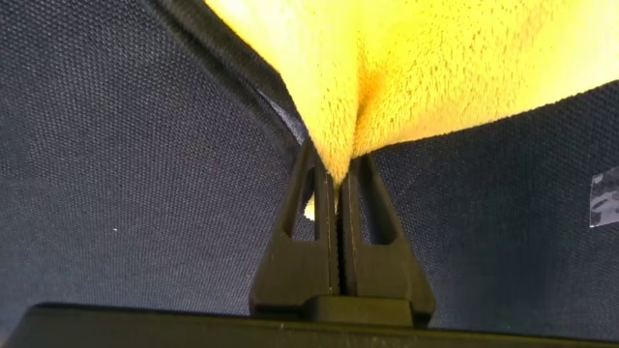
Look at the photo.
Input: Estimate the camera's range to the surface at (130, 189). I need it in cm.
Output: roughly 14.9 cm
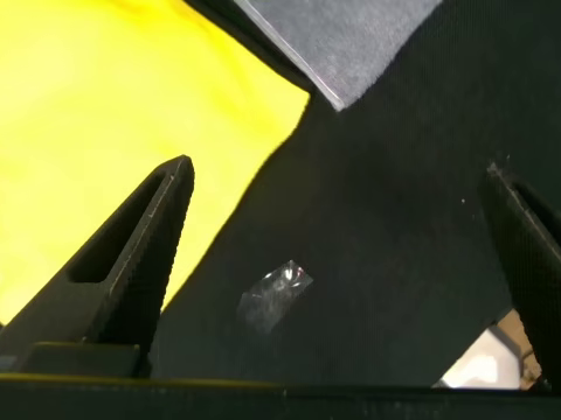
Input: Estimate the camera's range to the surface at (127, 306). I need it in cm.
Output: roughly 8.0 cm
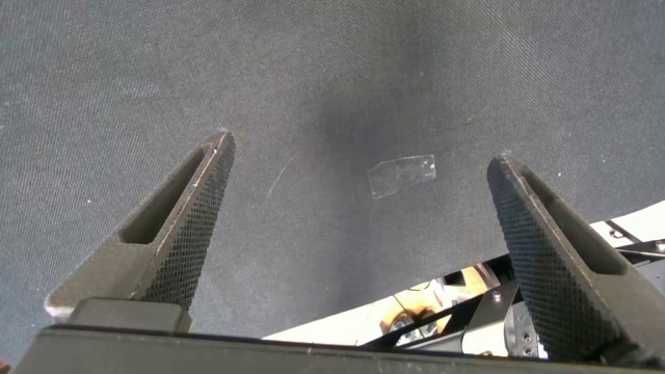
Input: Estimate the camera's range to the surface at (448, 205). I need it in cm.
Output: roughly 31.2 cm
